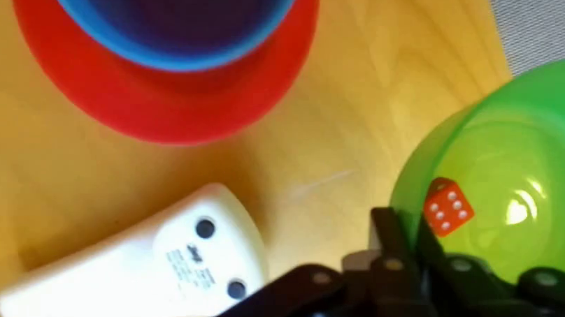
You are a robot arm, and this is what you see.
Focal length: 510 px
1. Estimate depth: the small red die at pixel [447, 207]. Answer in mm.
The small red die at pixel [447, 207] sits about 193 mm away.
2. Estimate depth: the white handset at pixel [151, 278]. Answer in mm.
The white handset at pixel [151, 278] sits about 248 mm away.
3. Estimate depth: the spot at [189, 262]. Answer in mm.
The spot at [189, 262] sits about 238 mm away.
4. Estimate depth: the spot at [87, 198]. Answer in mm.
The spot at [87, 198] sits about 270 mm away.
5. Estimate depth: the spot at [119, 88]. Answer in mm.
The spot at [119, 88] sits about 243 mm away.
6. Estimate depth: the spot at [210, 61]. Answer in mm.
The spot at [210, 61] sits about 159 mm away.
